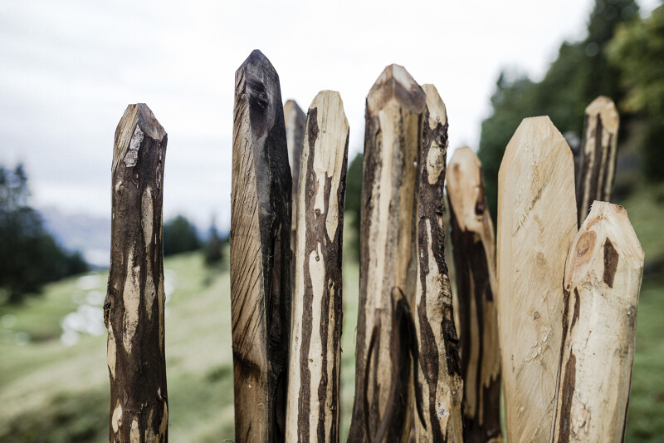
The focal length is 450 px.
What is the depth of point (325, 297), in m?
0.524
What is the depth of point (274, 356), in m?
0.556
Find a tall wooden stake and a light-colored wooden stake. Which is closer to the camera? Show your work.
Tall wooden stake: pixel (388, 261), depth ≈ 44.8 cm
Light-colored wooden stake: pixel (532, 272), depth ≈ 55.7 cm
Compare the depths: 44.8 < 55.7
Answer: tall wooden stake
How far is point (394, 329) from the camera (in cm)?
44.4
